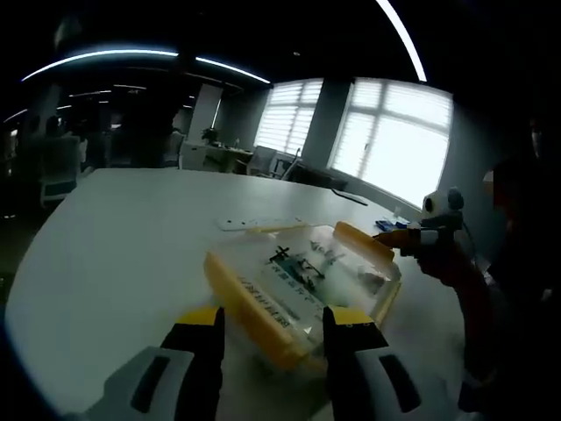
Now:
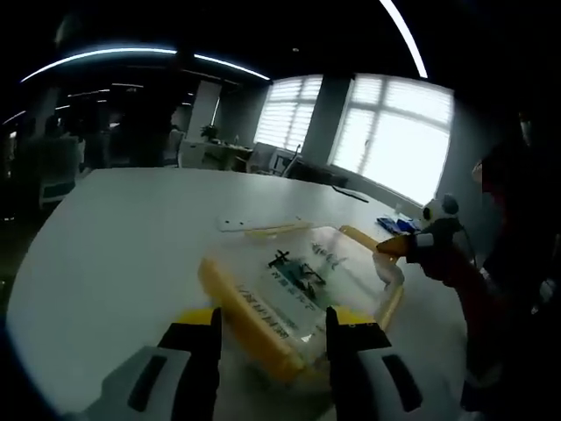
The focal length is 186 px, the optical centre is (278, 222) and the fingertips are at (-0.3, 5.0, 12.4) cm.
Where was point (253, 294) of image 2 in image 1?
[254, 285]
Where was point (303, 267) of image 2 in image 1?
[303, 263]
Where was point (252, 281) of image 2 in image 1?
[253, 274]
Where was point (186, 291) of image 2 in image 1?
[187, 288]
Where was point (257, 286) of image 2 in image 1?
[258, 279]
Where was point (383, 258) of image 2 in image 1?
[380, 256]
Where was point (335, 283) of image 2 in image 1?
[333, 278]
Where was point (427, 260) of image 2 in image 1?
[425, 257]
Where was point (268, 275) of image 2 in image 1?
[269, 269]
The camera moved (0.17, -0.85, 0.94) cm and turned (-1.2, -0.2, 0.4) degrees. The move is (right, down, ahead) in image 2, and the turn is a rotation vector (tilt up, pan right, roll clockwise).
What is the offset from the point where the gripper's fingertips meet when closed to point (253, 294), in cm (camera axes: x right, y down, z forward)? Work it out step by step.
Same point in image 1: (254, 285)
Lens distortion: too large to triangulate
Depth ≈ 12.7 cm
Right of the camera ≈ -1.8 cm
Down from the camera ≈ 5.2 cm
From the fingertips = (right, down, depth) - fingertips = (-1.8, 5.2, 12.7) - (-0.3, 5.0, 12.4) = (-1.5, 0.2, 0.3) cm
Between the fingers? yes
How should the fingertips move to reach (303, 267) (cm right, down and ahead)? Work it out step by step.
Same point in image 1: (303, 263)
Lens distortion: small
Corrected for the turn = (303, 263) rotated by (1.2, 0.2, -0.4) degrees = (304, 259)
Parallax in y = 259 - 267 = -8 px, too small to triangulate
Depth ≈ 17.8 cm
Right of the camera ≈ 2.5 cm
Down from the camera ≈ 4.5 cm
From the fingertips = (right, down, depth) - fingertips = (2.5, 4.5, 17.8) - (-0.3, 5.0, 12.4) = (2.8, -0.5, 5.4) cm
Between the fingers? no
